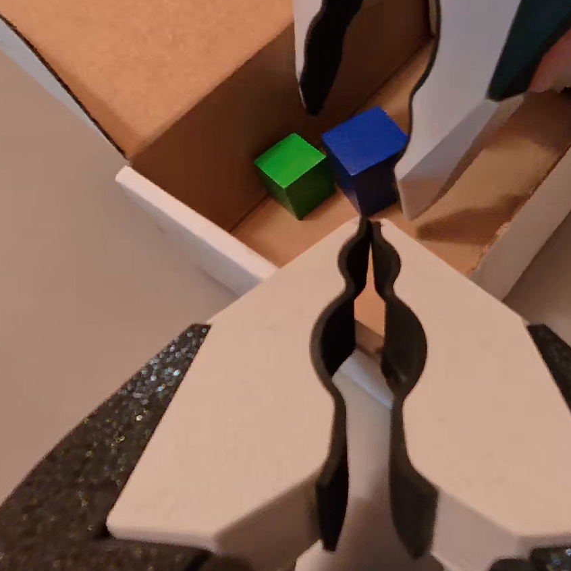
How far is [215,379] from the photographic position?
0.09 m

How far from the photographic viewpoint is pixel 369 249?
12.8cm

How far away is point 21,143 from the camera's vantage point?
0.949ft

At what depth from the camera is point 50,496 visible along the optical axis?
74mm

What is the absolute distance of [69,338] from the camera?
21.9 cm

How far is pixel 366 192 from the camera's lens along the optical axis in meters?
0.19

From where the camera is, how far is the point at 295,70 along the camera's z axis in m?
0.20
